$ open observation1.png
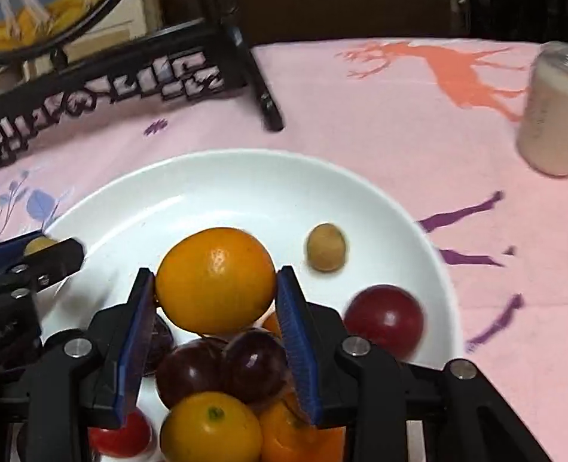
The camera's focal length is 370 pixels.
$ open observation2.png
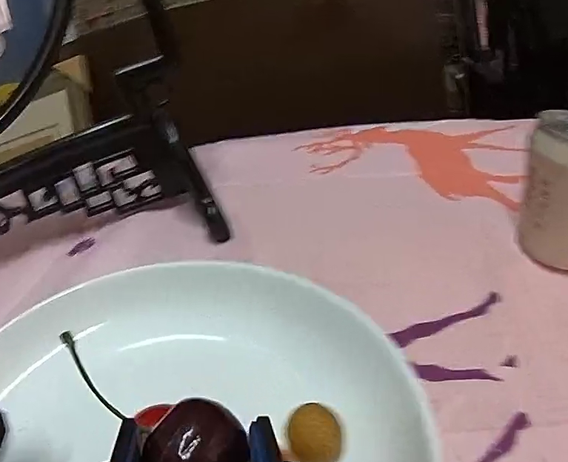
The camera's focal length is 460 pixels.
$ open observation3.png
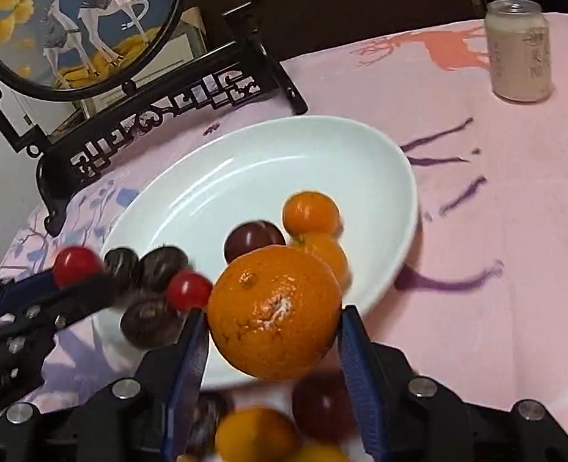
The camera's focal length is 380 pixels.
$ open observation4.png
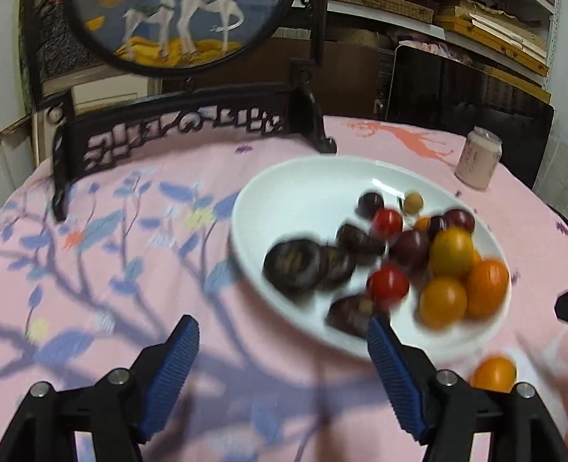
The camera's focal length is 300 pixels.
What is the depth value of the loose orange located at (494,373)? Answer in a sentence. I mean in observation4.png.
The z-distance from the camera to the loose orange located at (494,373) is 14.1 cm.
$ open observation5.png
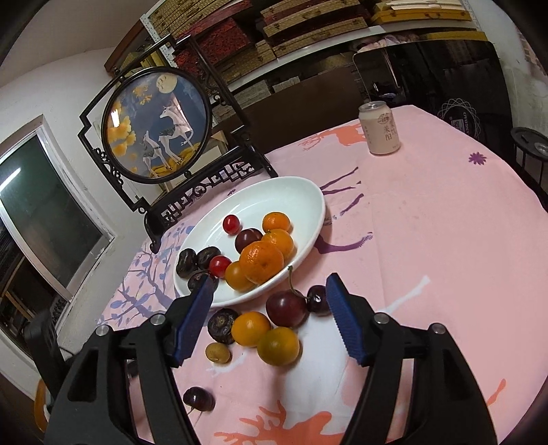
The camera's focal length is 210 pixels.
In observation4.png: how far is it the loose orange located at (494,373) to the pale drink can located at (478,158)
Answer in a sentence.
The real-world distance between the loose orange located at (494,373) and the pale drink can located at (478,158) is approximately 35.5 cm.
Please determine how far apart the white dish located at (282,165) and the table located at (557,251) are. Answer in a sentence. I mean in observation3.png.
Measured in 3D, the distance from the white dish located at (282,165) to the table located at (557,251) is 23.6 cm.
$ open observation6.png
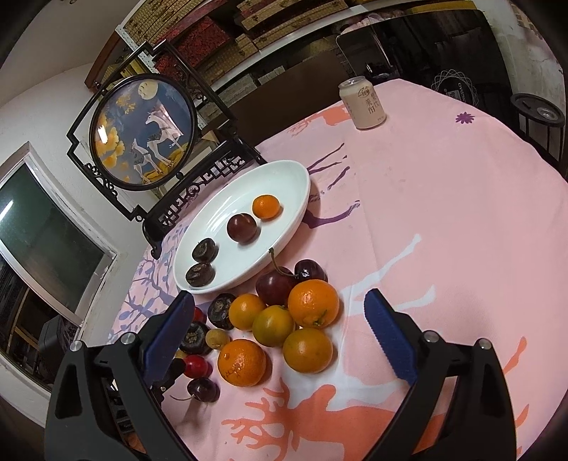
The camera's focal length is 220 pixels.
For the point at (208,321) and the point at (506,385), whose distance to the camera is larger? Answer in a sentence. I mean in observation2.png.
Between the point at (506,385) and the point at (208,321), the one that lies farther from the camera is the point at (208,321).
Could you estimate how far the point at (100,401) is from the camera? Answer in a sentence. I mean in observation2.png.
Seen from the camera, the point at (100,401) lies at a depth of 21.3 cm.
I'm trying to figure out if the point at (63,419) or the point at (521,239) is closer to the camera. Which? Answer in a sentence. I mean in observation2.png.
Of the point at (63,419) and the point at (521,239), the camera is closer to the point at (63,419).
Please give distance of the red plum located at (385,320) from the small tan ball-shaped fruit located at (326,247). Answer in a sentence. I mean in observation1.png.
The estimated distance from the small tan ball-shaped fruit located at (326,247) to the red plum located at (385,320) is 6.1 cm.
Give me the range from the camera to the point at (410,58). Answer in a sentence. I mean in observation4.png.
The camera is separated from the point at (410,58) by 87.9 cm.
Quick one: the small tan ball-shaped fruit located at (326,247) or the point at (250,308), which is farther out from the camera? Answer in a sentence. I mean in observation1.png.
Of the point at (250,308) and the small tan ball-shaped fruit located at (326,247), the camera is farther from the small tan ball-shaped fruit located at (326,247).
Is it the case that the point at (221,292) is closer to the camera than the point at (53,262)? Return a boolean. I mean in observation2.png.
True
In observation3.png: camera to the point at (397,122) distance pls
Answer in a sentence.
The camera is separated from the point at (397,122) by 33.4 cm.
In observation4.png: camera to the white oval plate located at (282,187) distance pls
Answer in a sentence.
The range from the camera to the white oval plate located at (282,187) is 29.4 cm.
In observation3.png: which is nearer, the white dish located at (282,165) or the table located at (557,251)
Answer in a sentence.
The white dish located at (282,165) and the table located at (557,251) differ in depth, and the closer of them is the table.
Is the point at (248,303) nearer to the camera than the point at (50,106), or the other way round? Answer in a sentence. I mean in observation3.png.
Of the point at (50,106) and the point at (248,303), the shallower in depth is the point at (248,303).
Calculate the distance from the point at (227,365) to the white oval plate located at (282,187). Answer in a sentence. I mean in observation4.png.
The point at (227,365) and the white oval plate located at (282,187) are 18.2 cm apart.
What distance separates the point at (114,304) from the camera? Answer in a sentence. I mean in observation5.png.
The point at (114,304) lies at roughly 40.4 cm from the camera.
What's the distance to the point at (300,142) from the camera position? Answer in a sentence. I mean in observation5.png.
From the lens, the point at (300,142) is about 56.9 cm away.
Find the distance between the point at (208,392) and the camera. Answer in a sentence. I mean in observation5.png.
The point at (208,392) lies at roughly 15.7 cm from the camera.
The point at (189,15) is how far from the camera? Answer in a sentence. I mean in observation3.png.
The range from the camera to the point at (189,15) is 103.6 cm.
